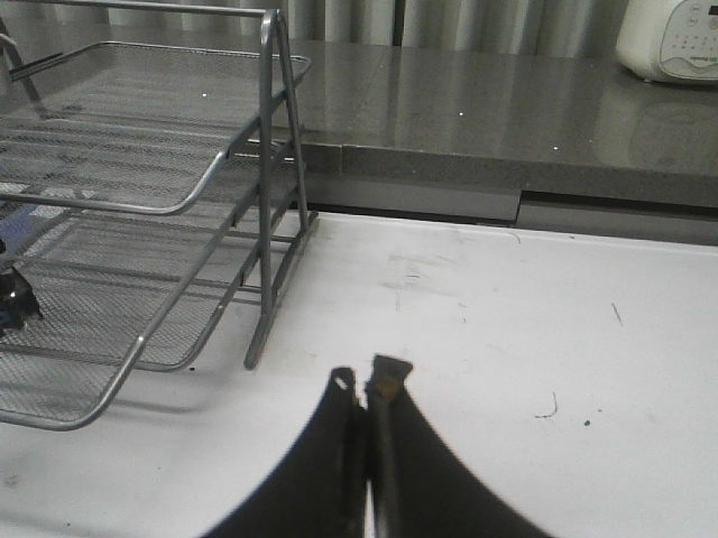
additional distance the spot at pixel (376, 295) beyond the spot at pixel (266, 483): 49.6 cm.
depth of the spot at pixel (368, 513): 11.7 cm.
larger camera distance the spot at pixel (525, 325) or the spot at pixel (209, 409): The spot at pixel (525, 325).
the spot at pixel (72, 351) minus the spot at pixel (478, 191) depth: -20.6 cm.
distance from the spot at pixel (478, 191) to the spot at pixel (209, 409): 41.6 cm.
